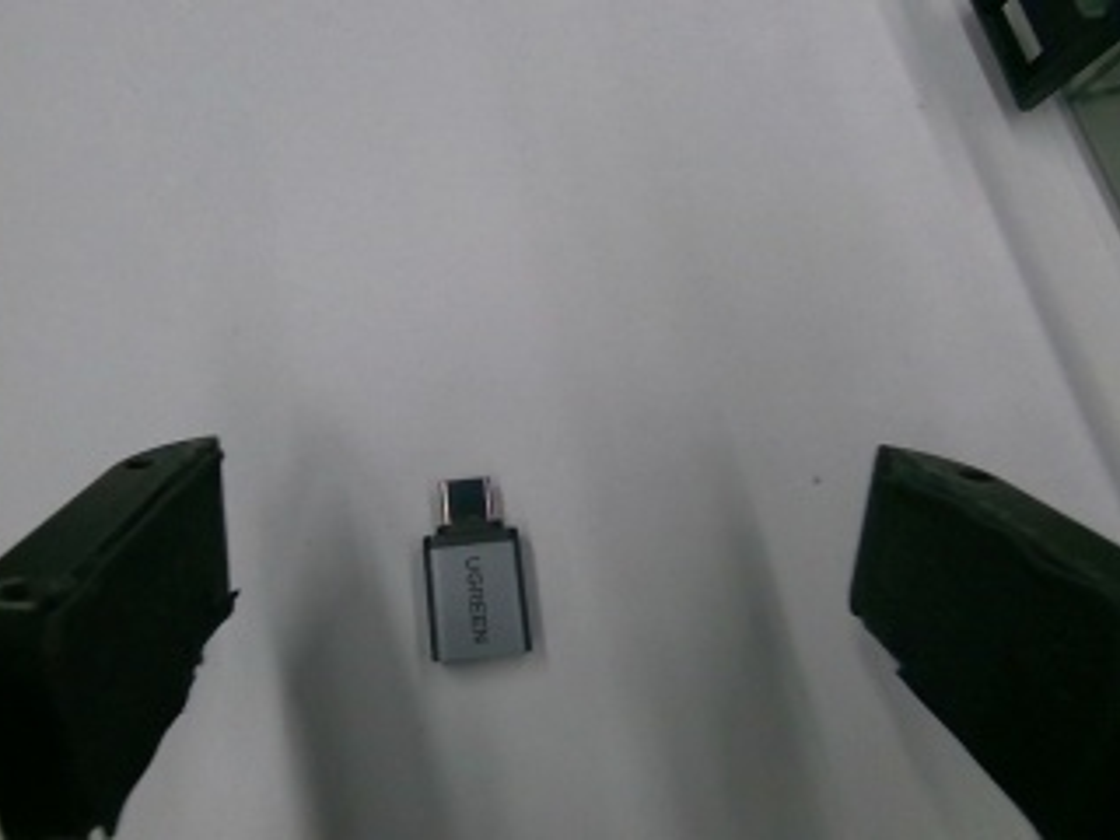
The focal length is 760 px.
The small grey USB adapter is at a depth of 11.0 cm.
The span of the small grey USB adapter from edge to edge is 1.3 cm.
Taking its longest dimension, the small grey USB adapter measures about 2.7 cm.
